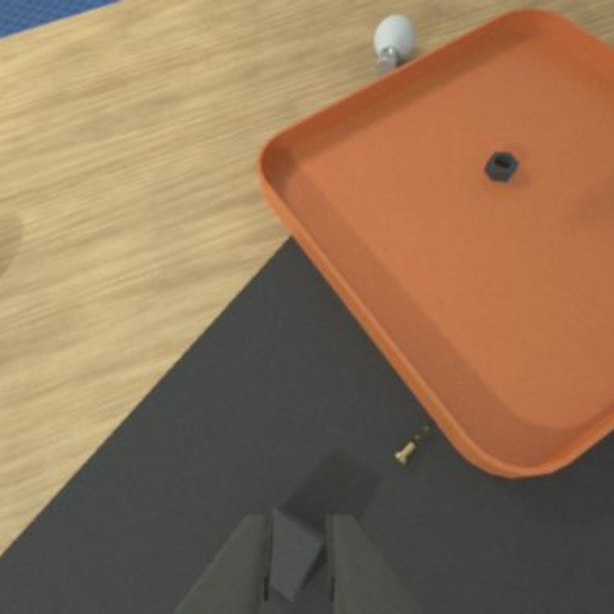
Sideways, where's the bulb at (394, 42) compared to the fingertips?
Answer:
Right: 7.7 centimetres.
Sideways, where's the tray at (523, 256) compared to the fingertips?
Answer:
Right: 15.0 centimetres.
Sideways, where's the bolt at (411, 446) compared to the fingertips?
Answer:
Right: 6.3 centimetres.
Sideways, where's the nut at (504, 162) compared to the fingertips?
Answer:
Right: 15.1 centimetres.
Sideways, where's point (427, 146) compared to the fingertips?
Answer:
Right: 9.9 centimetres.
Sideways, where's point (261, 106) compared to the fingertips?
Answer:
Left: 3.5 centimetres.
